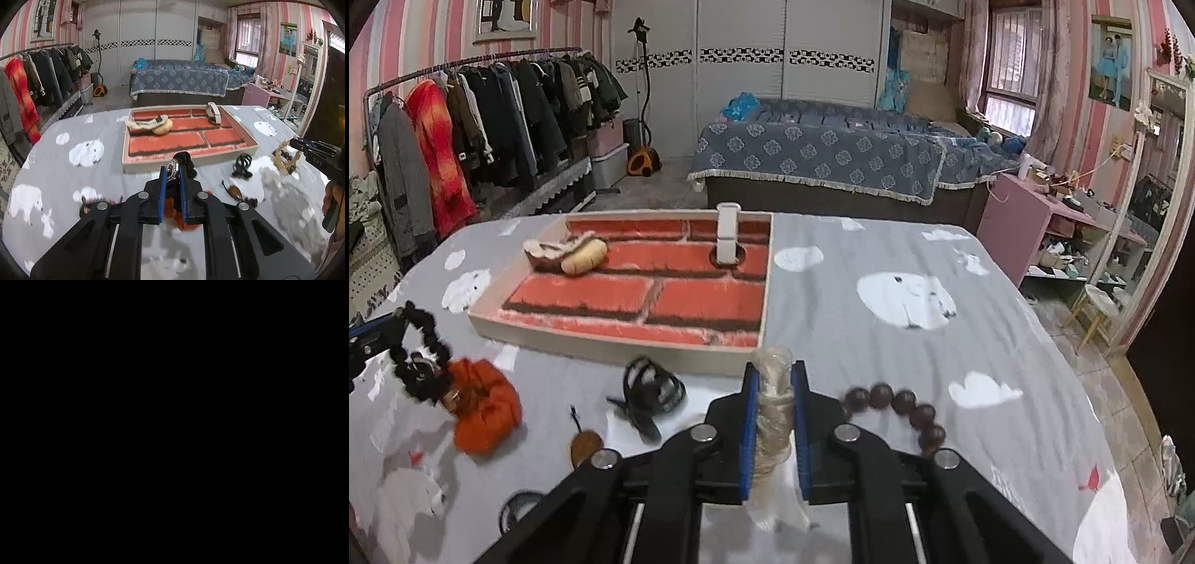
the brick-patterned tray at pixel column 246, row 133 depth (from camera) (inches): 13.5
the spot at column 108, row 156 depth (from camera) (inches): 11.5
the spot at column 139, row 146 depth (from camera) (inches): 12.8
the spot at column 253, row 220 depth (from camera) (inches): 1.9
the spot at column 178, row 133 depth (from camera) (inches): 14.7
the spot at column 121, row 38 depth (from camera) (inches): 95.6
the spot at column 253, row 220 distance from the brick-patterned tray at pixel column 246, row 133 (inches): 13.6
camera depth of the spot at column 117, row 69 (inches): 114.1
